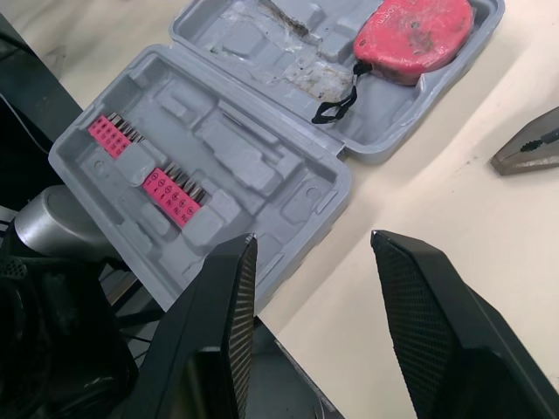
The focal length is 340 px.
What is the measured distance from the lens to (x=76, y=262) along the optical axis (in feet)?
1.025

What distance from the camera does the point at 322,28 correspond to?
23.0 cm

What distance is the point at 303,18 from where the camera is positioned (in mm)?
232

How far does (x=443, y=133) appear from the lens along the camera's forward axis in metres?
0.191

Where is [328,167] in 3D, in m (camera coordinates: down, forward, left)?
(-0.023, 0.181, -0.025)

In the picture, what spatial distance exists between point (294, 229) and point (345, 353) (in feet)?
0.219

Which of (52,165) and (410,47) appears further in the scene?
(52,165)

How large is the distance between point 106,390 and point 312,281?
0.605 feet

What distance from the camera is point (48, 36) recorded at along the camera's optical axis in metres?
0.355

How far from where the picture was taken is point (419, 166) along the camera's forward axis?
188 millimetres

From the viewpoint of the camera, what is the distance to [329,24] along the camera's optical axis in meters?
0.229

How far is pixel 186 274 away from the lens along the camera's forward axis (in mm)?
193

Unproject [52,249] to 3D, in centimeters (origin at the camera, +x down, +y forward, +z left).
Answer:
(3.7, 32.7, 22.1)

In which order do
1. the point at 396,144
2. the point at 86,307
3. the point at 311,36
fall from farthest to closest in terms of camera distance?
the point at 86,307
the point at 311,36
the point at 396,144

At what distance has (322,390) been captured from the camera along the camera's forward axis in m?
0.163

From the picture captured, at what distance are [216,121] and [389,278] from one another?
6.40 inches

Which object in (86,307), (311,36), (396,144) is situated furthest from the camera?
(86,307)

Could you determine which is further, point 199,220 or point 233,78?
point 233,78

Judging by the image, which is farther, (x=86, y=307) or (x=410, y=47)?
(x=86, y=307)

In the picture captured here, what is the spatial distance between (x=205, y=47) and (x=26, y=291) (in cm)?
22.2

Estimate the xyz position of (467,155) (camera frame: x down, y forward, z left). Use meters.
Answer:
(-0.030, 0.183, -0.101)

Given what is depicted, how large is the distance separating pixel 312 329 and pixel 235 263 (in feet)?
0.364

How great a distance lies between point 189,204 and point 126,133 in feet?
0.290
